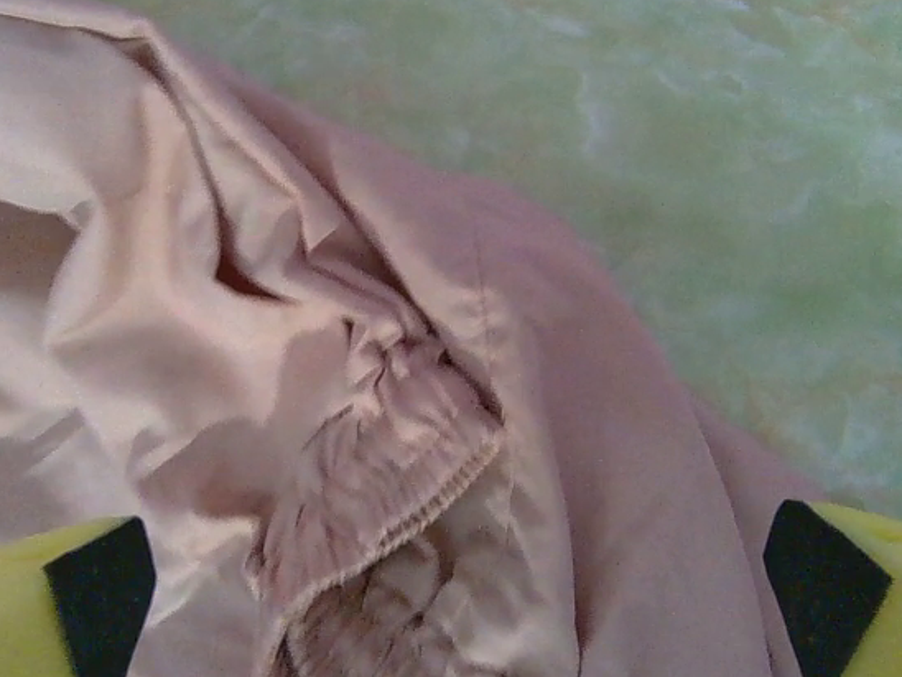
**Question:** How far from the tips of my gripper is the fabric at pixel (405, 448)? In cm, please.
**Answer:** About 8.8 cm.

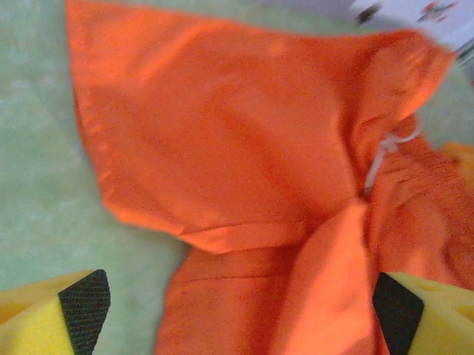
**Question:** How far from the tips of my gripper is the white drawstring at pixel (390, 140)? In cm, please.
**Answer:** About 34.2 cm.

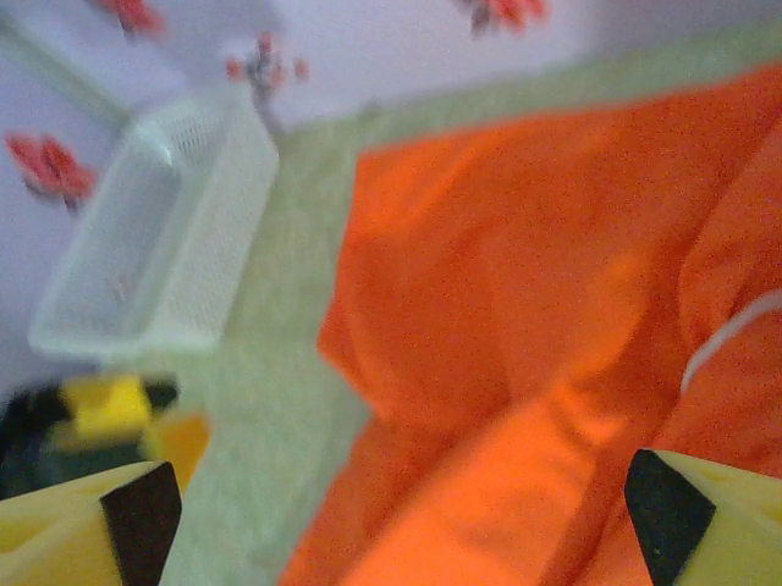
**Question:** How far from the tips of my gripper is the white drawstring at pixel (739, 322)? In cm, please.
**Answer:** About 26.2 cm.

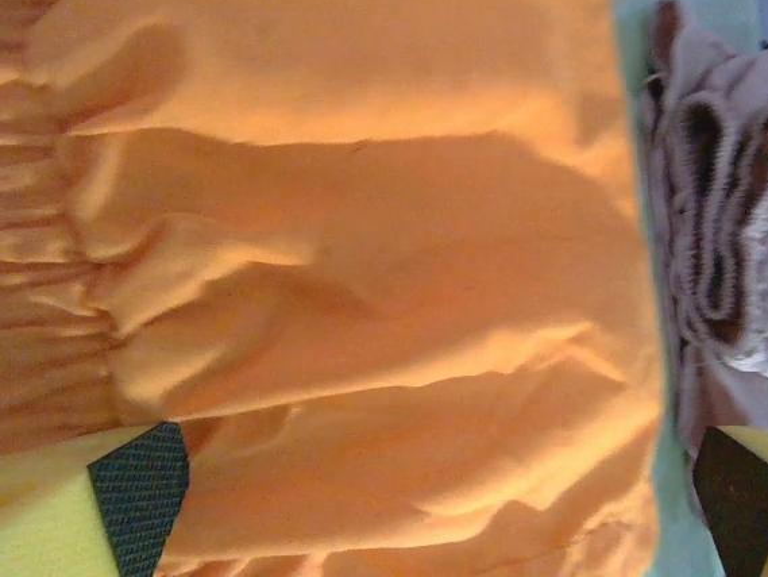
**Question:** How far from the tips of my gripper is the cloth at pixel (748, 292)? In cm, please.
**Answer:** About 30.5 cm.

